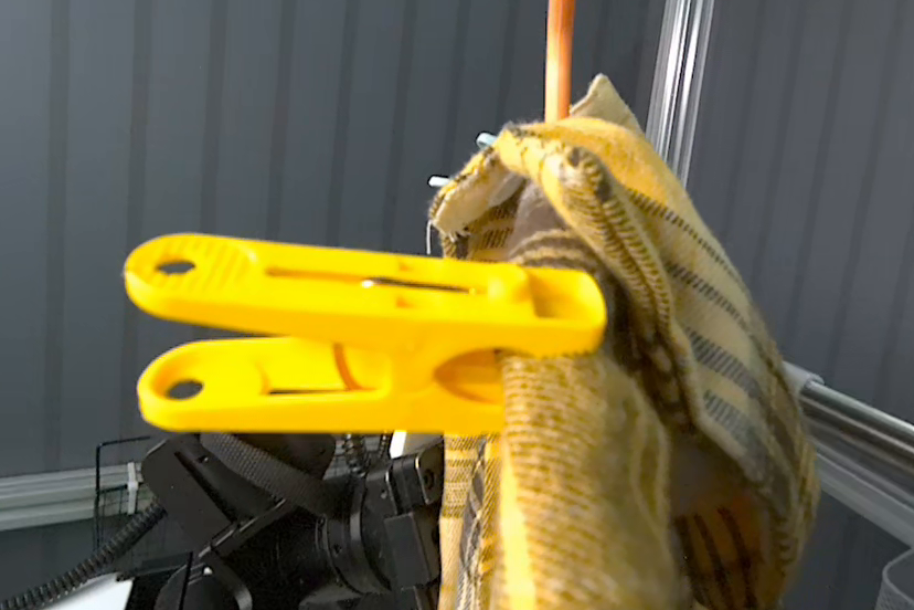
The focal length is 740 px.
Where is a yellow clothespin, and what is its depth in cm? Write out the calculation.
Position in the image: (382, 328)
Edge pixels: (363, 431), (365, 252)
Size in the image = √((365 - 363)² + (431 - 252)²) = 179 px
Real size ≈ 2.1 cm
Distance from the camera = focal length · real size / size in the image = 740 · 2.1 / 179 = 8.7 cm
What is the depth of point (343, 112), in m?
0.733
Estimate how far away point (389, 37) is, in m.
0.744
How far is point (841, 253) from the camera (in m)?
0.723
